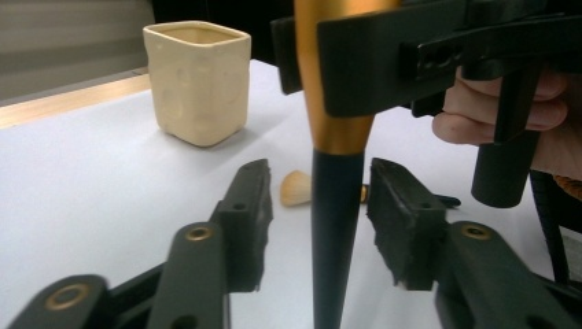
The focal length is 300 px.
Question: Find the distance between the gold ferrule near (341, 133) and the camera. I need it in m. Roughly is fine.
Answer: 0.09m

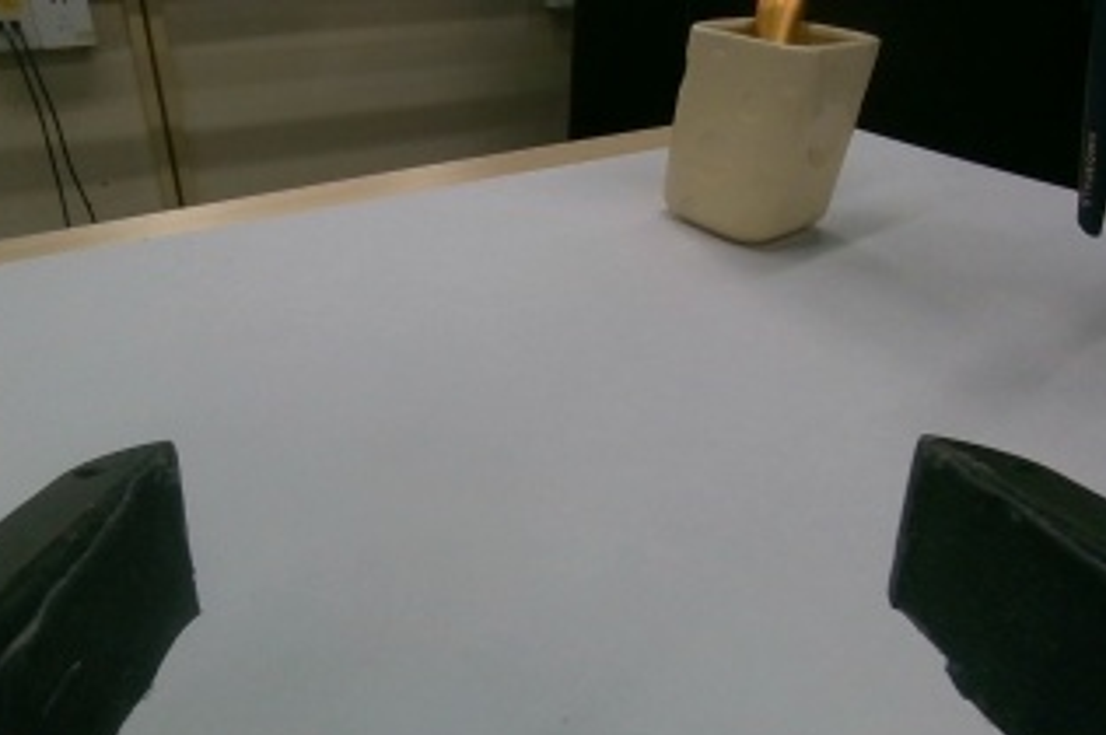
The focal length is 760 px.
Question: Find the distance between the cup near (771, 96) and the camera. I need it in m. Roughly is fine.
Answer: 0.39m

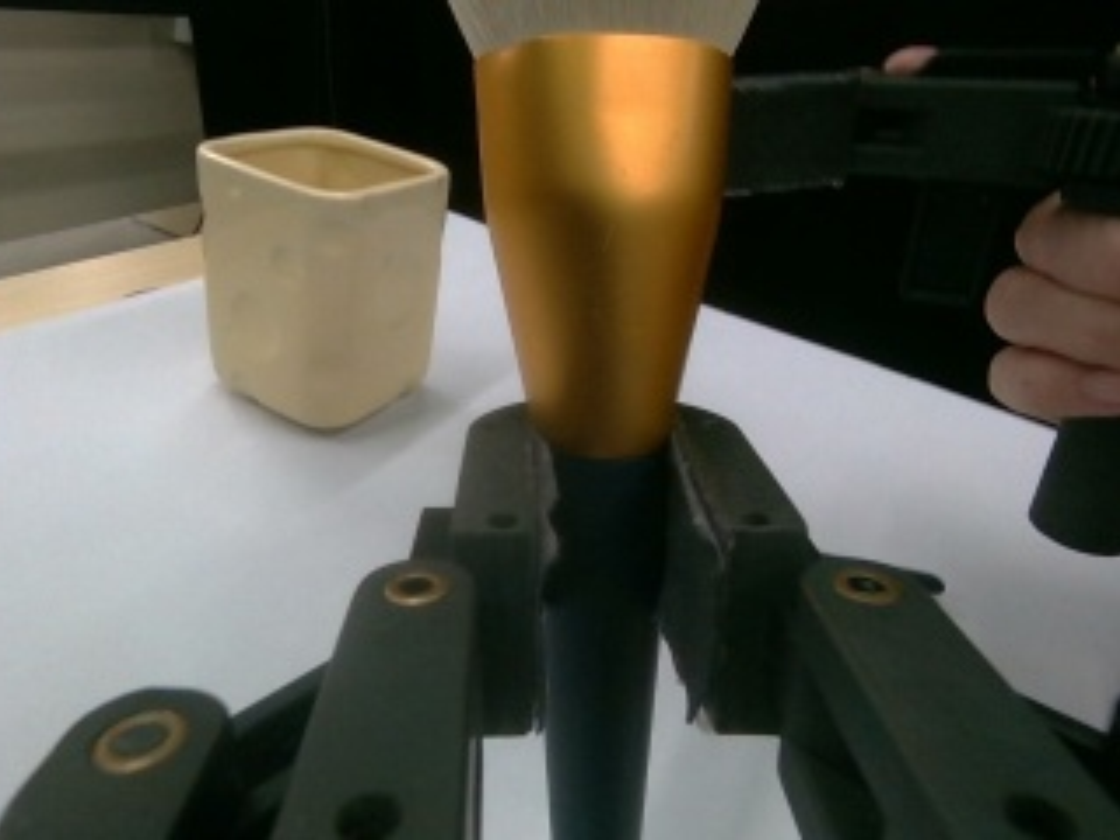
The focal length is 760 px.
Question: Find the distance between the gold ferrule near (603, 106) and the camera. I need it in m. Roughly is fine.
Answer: 0.07m

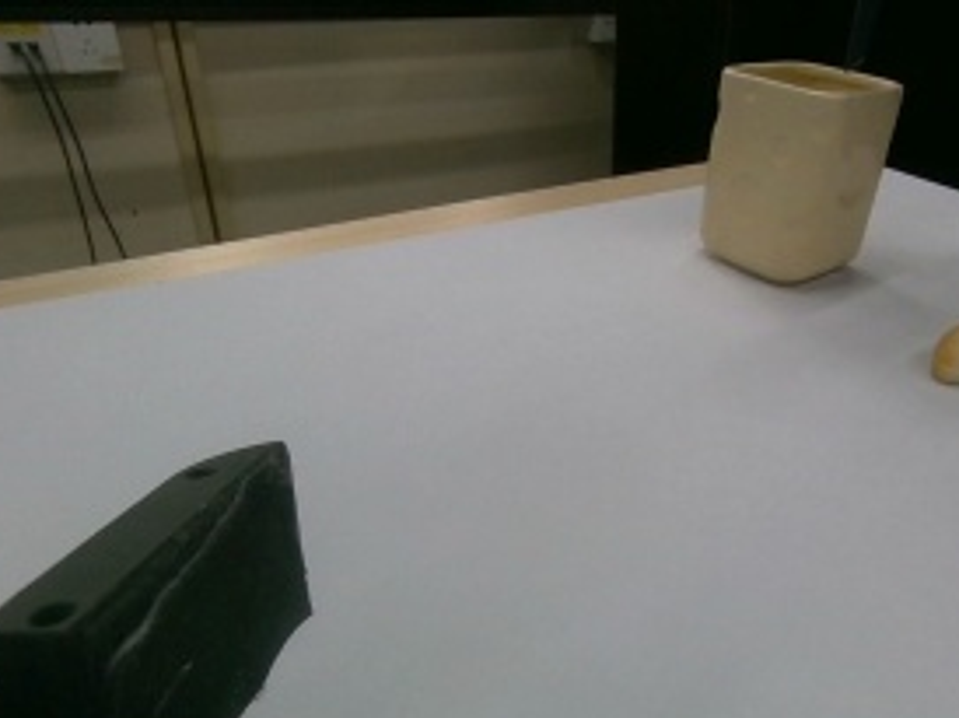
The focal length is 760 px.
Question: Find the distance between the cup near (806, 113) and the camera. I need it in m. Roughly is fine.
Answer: 0.39m

